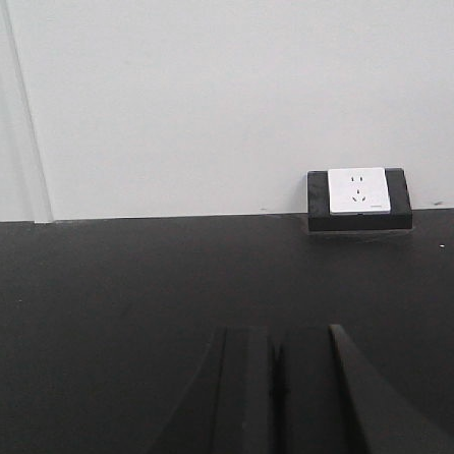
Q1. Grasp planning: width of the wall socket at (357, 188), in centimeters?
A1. 8.3 centimeters wide.

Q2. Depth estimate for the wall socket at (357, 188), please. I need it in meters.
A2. Estimated at 0.729 meters.

